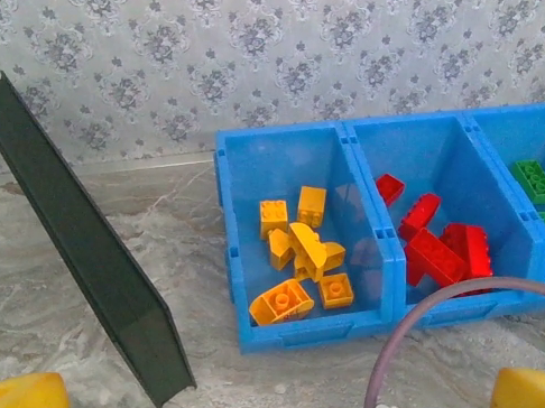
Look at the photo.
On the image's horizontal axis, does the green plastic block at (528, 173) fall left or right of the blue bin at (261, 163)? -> right
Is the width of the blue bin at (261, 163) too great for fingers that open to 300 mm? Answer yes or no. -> no
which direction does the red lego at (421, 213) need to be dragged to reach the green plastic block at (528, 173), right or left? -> right
